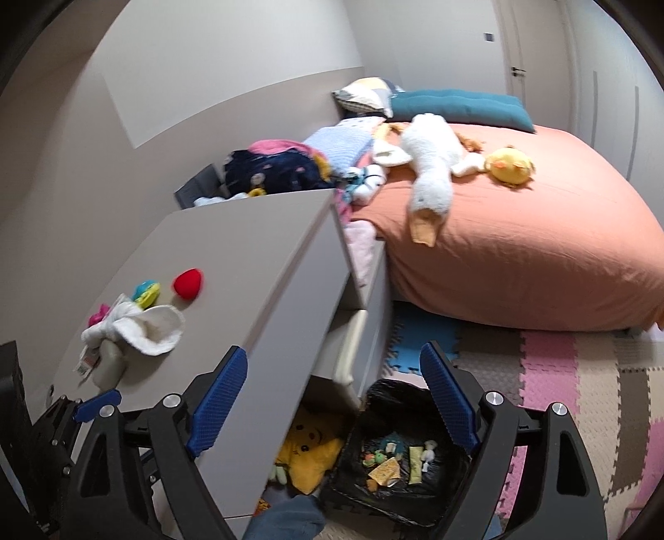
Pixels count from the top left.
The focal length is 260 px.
the spot at pixel [228, 372] distance from lens: 0.09 m.
the spot at pixel [288, 324] distance to camera: 0.31 m.
camera-nearest of the spot at pixel [207, 343] and the spot at pixel [210, 164]: The spot at pixel [207, 343].
the spot at pixel [500, 308] distance to camera: 0.78 m.
viewer distance to the spot at pixel [520, 135]: 1.10 m.
depth reading for the spot at pixel [435, 180]: 0.71 m.
